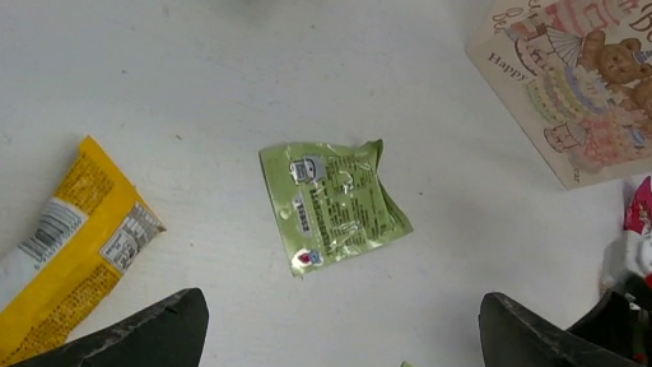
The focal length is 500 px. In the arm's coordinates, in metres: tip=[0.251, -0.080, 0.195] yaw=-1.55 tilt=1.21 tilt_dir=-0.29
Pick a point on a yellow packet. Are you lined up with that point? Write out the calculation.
Yellow packet: pixel (24, 303)
Where the gripper would land if it went straight down: (152, 324)
Offset right in the image ~ -0.067 m
Offset up in the image ~ 0.006 m
Image right, in the arm's axes = (cos(yaw), sin(yaw)) = (cos(-1.55), sin(-1.55)) = (0.021, -1.000)
Image up, in the arm's axes = (-sin(yaw), cos(yaw)) = (1.000, 0.021)
Move = offset right * image right + offset up * image up = -0.067 * (0.021, -1.000) + 0.006 * (1.000, 0.021) = (0.005, 0.067) m
Goal = tip + move = (0.251, -0.080) + (0.005, 0.067) = (0.256, -0.013) m
Distance to move = sqrt(0.005**2 + 0.067**2) = 0.067 m
Lined up (within 0.02 m)? 0.067 >= 0.02, so no
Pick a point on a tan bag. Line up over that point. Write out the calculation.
Tan bag: pixel (627, 55)
Where the gripper would land if it went straight down: (152, 324)
Offset right in the image ~ 0.328 m
Offset up in the image ~ 0.235 m
Image right, in the arm's axes = (cos(yaw), sin(yaw)) = (cos(-1.55), sin(-1.55)) = (0.021, -1.000)
Image up, in the arm's axes = (-sin(yaw), cos(yaw)) = (1.000, 0.021)
Move = offset right * image right + offset up * image up = 0.328 * (0.021, -1.000) + 0.235 * (1.000, 0.021) = (0.242, -0.323) m
Goal = tip + move = (0.251, -0.080) + (0.242, -0.323) = (0.493, -0.403) m
Distance to move = sqrt(0.242**2 + (-0.323)**2) = 0.404 m
Already lined up (within 0.02 m)? 0.404 >= 0.02, so no
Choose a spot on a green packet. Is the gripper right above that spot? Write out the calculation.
Green packet: pixel (335, 212)
Where the gripper would land if it went straight down: (152, 324)
Offset right in the image ~ 0.120 m
Offset up in the image ~ 0.088 m
Image right, in the arm's axes = (cos(yaw), sin(yaw)) = (cos(-1.55), sin(-1.55)) = (0.021, -1.000)
Image up, in the arm's axes = (-sin(yaw), cos(yaw)) = (1.000, 0.021)
Move = offset right * image right + offset up * image up = 0.120 * (0.021, -1.000) + 0.088 * (1.000, 0.021) = (0.091, -0.118) m
Goal = tip + move = (0.251, -0.080) + (0.091, -0.118) = (0.342, -0.198) m
Distance to move = sqrt(0.091**2 + (-0.118)**2) = 0.149 m
Lined up (within 0.02 m)? 0.149 >= 0.02, so no
